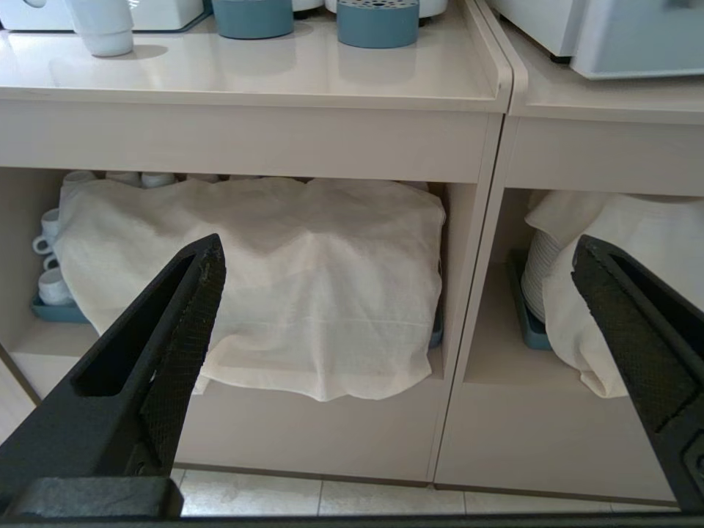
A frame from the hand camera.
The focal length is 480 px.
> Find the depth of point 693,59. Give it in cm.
~54.6 cm
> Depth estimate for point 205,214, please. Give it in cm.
~84.4 cm
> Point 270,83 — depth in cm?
~55.9 cm
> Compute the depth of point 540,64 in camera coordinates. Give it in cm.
~60.1 cm
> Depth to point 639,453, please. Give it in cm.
~90.8 cm
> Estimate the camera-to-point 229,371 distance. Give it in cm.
~85.1 cm
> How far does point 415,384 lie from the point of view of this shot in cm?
~83.7 cm
